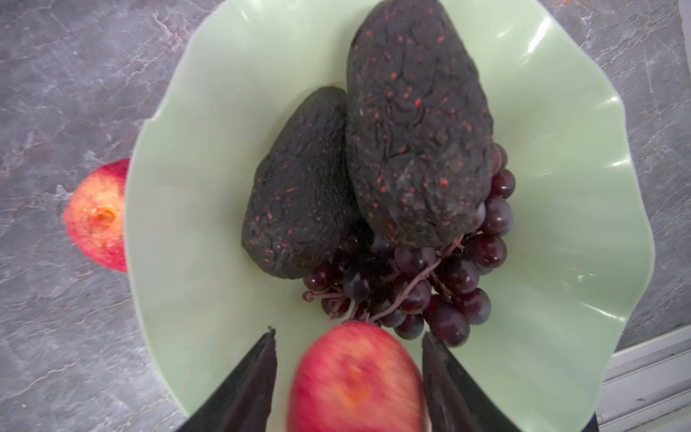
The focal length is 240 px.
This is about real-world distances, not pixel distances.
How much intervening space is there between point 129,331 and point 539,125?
25.9 cm

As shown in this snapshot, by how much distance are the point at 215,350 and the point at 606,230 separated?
19.1cm

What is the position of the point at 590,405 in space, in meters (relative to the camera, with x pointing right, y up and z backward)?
(0.107, -0.082, -0.107)

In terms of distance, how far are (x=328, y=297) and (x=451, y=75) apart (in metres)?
0.115

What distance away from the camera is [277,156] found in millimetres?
102

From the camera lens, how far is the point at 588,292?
0.122m

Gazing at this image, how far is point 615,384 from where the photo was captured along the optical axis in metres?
0.186

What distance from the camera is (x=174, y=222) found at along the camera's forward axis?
0.101 meters

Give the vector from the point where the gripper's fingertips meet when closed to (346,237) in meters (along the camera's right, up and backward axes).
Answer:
(0.000, 0.038, -0.017)

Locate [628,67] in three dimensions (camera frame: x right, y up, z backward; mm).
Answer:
(213, 100, -184)

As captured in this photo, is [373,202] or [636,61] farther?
[636,61]

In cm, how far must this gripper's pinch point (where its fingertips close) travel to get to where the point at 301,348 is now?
4.5

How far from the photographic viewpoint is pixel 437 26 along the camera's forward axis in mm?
73

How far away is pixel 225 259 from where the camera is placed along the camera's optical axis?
11.3 cm

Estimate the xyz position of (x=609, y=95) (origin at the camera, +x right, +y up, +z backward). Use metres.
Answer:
(0.116, 0.047, -0.107)

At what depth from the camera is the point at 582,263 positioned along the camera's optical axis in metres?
0.125

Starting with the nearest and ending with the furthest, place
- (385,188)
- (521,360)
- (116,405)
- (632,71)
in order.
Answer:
(385,188) → (521,360) → (116,405) → (632,71)

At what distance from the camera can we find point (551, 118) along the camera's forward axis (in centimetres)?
12.2

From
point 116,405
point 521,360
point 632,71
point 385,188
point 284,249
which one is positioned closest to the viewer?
point 385,188

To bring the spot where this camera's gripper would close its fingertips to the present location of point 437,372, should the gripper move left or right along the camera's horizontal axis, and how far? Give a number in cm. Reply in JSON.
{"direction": "right", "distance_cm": 3.0}

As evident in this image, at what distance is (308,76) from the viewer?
12.0 cm

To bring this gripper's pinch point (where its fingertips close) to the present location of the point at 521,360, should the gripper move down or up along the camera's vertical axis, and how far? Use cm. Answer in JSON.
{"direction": "down", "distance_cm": 2.4}

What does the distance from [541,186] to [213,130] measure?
0.553 ft

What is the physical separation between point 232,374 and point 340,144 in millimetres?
85

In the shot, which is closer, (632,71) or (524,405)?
(524,405)

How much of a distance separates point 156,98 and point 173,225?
95 millimetres

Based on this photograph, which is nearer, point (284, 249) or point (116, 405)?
point (284, 249)
